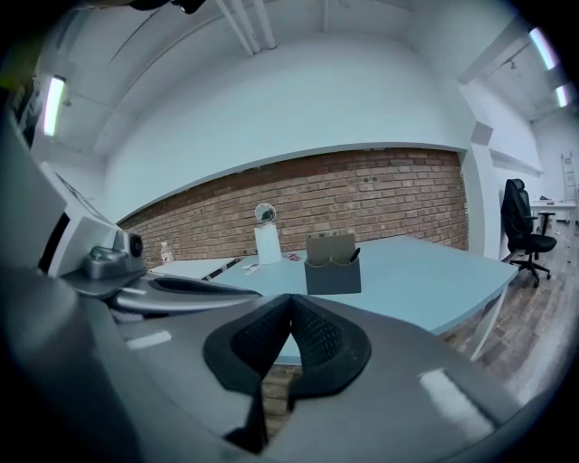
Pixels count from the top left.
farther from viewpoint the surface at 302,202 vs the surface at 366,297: the surface at 302,202
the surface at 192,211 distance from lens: 106.9 centimeters
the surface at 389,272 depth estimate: 40.1 centimeters
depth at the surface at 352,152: 84.4 centimeters
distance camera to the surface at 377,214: 85.7 centimeters
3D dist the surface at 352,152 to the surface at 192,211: 139.1 centimeters
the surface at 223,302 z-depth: 8.0 centimeters
